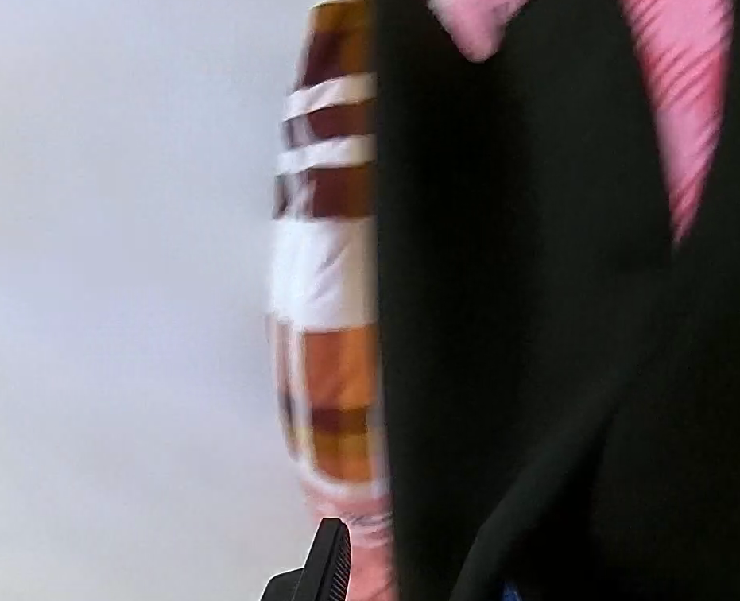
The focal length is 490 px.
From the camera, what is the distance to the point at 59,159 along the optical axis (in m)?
0.51

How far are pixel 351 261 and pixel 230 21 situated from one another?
33.2 centimetres

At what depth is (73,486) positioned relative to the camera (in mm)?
643

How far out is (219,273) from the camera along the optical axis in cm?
58.3

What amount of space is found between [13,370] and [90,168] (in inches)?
12.44

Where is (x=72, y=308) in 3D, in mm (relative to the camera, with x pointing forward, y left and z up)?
(572, 398, 10)

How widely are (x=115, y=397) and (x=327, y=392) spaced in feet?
1.14

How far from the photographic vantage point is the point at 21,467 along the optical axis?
62.5cm

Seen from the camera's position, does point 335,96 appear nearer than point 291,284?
Yes

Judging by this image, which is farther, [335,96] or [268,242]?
[268,242]

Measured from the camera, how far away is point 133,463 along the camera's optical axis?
2.110 ft

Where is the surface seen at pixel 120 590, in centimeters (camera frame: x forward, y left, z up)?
(71.2, 48.9, -50.9)

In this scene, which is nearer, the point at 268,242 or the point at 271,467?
the point at 268,242

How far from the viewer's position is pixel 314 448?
505mm

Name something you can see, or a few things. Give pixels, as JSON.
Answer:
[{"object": "black cloth", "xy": [694, 345]}]

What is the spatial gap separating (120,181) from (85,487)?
47.1 cm

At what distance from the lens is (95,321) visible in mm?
582

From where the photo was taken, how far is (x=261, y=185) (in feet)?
1.82
